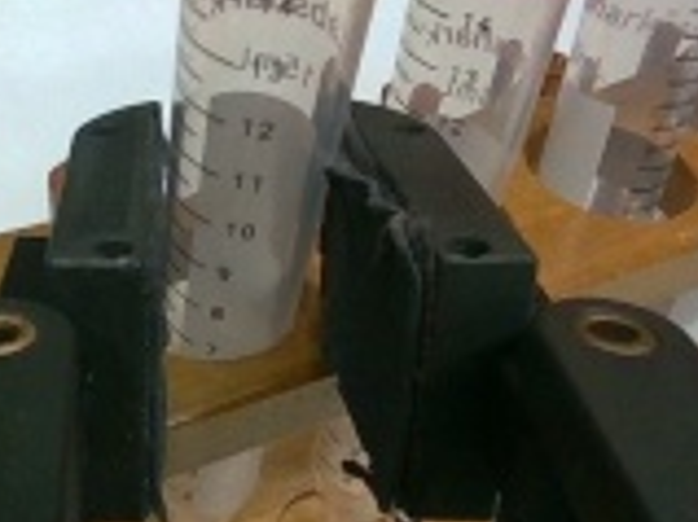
* **depth of the spot at x=695, y=208:** 136 mm
* **farther of the spot at x=28, y=98 and the spot at x=533, y=432:** the spot at x=28, y=98
* **the spot at x=542, y=353 z-depth:** 75 mm
* **depth of the spot at x=190, y=427:** 86 mm
* **depth at the spot at x=463, y=357:** 79 mm
* **distance from camera to the spot at x=125, y=353:** 75 mm
* **est. distance the spot at x=533, y=432 to the spot at x=190, y=427:** 29 mm
